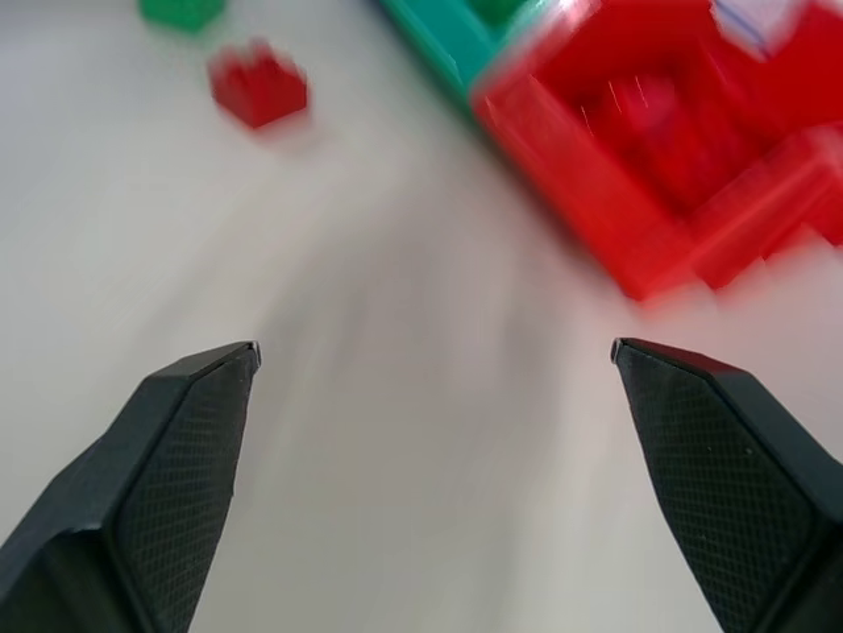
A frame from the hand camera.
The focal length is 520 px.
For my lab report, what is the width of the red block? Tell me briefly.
1.5 in
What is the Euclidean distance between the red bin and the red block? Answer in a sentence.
It's about 6.3 in.
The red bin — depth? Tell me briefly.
Around 7.5 in.
